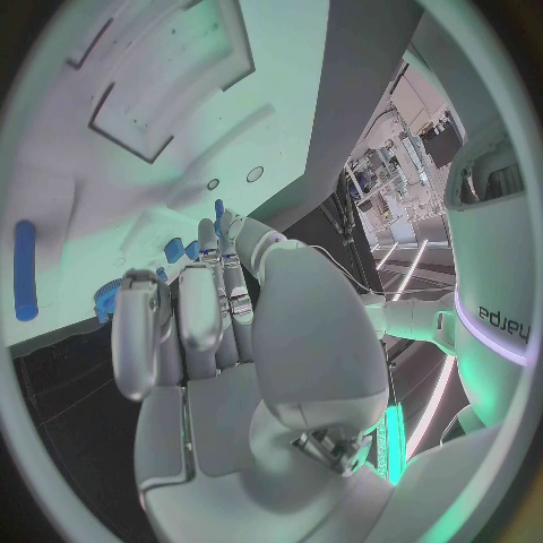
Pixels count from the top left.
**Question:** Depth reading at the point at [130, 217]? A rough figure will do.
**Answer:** 94 mm, roughly.

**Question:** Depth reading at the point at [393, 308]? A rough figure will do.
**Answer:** 361 mm, roughly.

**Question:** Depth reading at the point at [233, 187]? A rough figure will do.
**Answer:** 160 mm, roughly.

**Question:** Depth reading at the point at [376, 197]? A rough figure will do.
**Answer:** 2708 mm, roughly.

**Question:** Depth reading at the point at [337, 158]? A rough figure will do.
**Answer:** 276 mm, roughly.

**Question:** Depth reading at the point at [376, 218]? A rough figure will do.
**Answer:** 2945 mm, roughly.

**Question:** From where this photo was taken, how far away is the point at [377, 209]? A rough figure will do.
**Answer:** Maybe 2785 mm.

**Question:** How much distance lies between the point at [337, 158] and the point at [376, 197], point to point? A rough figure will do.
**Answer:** I get 3492 mm.

